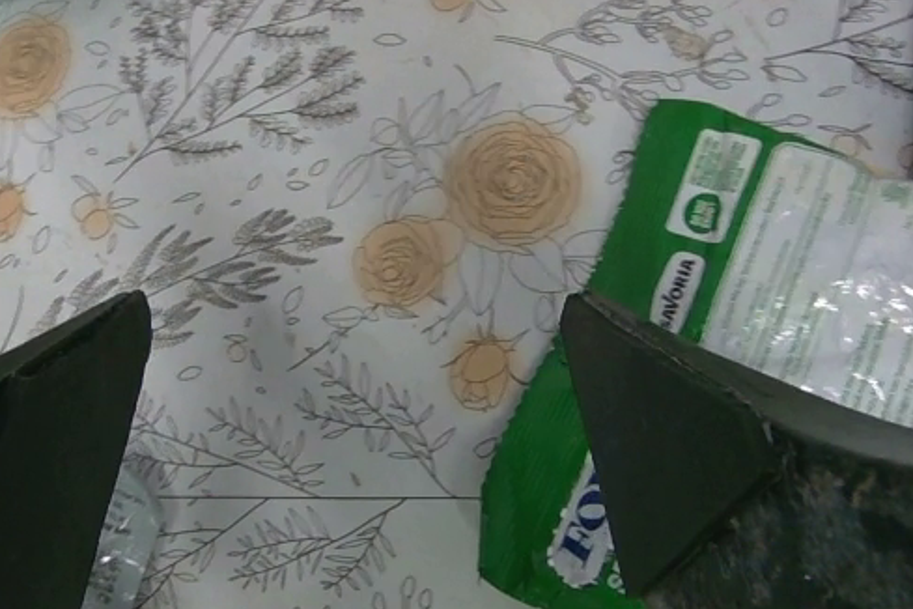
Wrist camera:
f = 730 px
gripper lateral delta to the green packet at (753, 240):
0.10 meters right.
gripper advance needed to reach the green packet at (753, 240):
0.03 meters.
